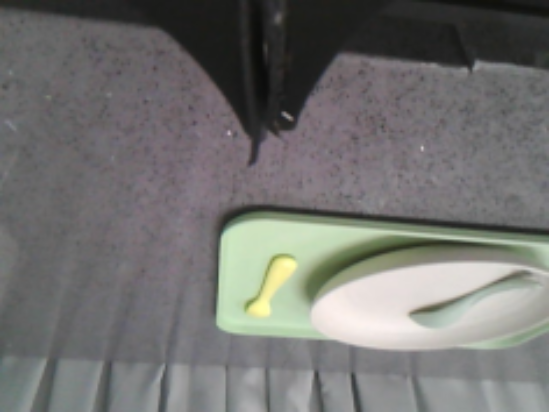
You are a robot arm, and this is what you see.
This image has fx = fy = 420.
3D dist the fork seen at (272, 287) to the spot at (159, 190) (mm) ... 167
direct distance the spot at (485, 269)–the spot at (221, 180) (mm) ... 251
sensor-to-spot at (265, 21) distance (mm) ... 96
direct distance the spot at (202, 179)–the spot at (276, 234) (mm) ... 84
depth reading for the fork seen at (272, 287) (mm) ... 415
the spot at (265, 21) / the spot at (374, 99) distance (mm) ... 140
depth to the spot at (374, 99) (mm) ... 224
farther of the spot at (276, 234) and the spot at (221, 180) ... spot at (276, 234)
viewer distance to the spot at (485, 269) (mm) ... 378
